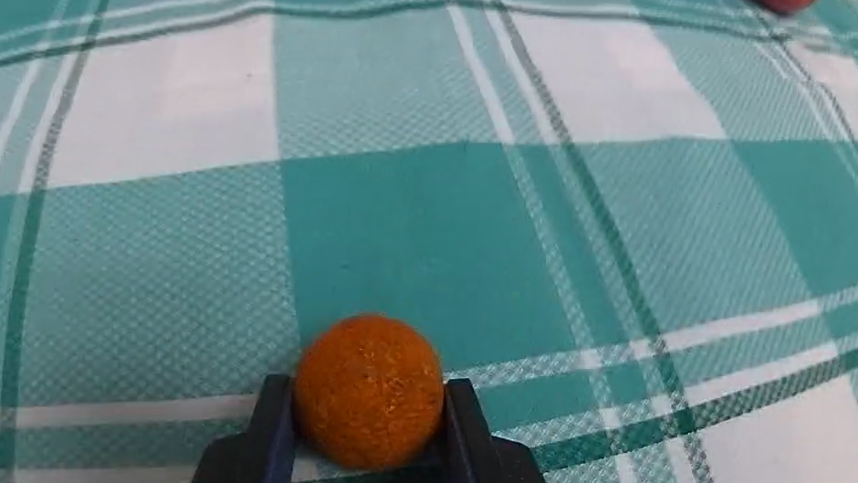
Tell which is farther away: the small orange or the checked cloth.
the checked cloth

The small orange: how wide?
3.0 cm

